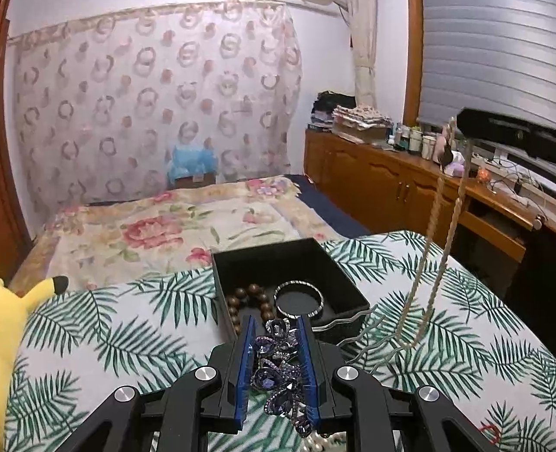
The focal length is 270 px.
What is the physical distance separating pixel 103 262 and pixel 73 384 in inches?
29.70

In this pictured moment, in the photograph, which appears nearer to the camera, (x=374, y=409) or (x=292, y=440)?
(x=374, y=409)

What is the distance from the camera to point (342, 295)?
273 millimetres

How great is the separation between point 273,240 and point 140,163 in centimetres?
141.3

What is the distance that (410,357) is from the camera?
0.775 feet

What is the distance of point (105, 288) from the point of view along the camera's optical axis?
0.302m

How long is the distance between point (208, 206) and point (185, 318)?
101.0 cm

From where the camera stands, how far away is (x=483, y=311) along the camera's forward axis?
29.0cm

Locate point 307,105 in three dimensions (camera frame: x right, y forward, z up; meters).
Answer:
(0.249, 2.148, 1.053)

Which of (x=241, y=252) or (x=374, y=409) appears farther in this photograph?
(x=241, y=252)

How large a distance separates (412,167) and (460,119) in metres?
1.400

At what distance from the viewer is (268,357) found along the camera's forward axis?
108 mm

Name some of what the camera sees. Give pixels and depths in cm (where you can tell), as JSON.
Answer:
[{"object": "black open box", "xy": [298, 260], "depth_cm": 33.0}, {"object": "wooden cabinet", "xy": [385, 178], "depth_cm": 153.1}, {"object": "leaf-print cover", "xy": [125, 343], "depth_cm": 23.3}, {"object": "silver bangle", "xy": [298, 299]}, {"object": "floral bedspread", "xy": [172, 230], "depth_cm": 102.7}, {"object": "purple jewelled hair comb", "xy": [281, 369], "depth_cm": 10.3}]

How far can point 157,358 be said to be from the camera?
0.734 ft

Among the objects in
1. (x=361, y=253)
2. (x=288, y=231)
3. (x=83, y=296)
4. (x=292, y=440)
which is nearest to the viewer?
(x=292, y=440)

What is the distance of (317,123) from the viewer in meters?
2.163

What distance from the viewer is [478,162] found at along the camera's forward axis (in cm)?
125.3

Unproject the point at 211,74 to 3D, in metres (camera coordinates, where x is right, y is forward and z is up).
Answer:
(-0.493, 1.742, 1.151)
